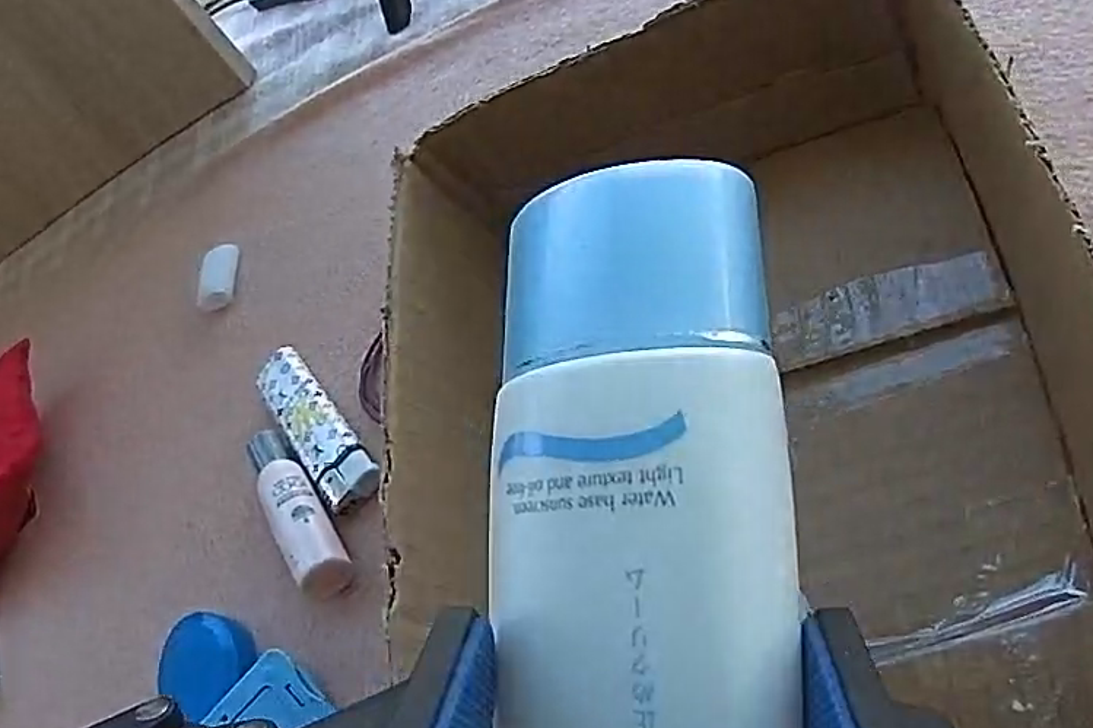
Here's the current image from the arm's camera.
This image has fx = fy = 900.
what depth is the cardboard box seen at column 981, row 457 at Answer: approx. 218 millimeters
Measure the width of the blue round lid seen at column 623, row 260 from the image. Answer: approx. 34 millimeters
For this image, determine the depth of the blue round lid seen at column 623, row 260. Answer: approx. 109 millimeters
